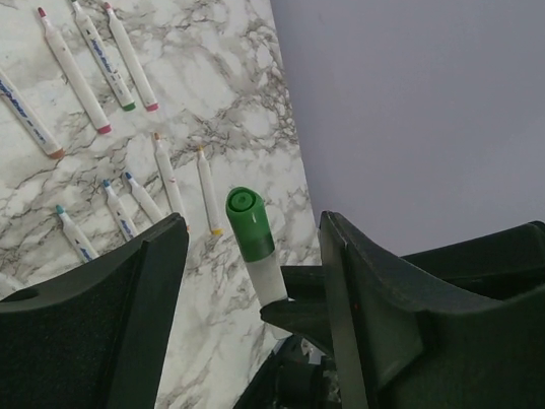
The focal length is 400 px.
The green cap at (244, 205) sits 13 cm from the camera.
